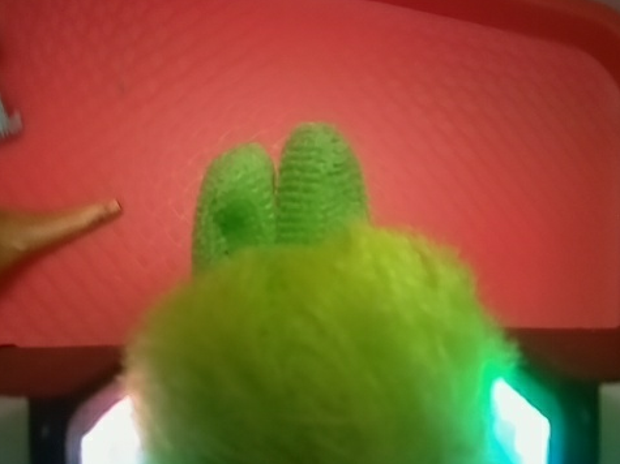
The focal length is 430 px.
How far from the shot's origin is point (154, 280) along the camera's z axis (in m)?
0.179

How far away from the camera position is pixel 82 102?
0.583 feet

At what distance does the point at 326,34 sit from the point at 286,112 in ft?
0.138

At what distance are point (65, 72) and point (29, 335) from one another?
113 mm

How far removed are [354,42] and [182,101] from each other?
0.083 m

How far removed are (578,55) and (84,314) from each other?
0.263 metres

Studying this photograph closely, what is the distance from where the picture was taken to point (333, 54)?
19.3 cm

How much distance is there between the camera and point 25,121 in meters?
0.174

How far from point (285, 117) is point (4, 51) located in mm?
126

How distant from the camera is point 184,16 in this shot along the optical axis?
0.185 m

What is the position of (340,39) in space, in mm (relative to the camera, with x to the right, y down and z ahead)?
(14, -88, 194)

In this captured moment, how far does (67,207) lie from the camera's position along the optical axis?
6.91 inches

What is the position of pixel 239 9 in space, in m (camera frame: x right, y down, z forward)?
(-0.032, -0.100, 0.188)

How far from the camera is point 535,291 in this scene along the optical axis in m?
0.201

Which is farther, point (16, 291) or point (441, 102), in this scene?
point (441, 102)

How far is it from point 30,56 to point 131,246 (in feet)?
0.311

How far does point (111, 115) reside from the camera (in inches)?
7.06

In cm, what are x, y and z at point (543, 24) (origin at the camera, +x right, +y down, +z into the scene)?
(11.4, -10.1, 20.1)

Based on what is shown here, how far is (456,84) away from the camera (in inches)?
7.89

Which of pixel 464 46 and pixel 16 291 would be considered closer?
pixel 16 291
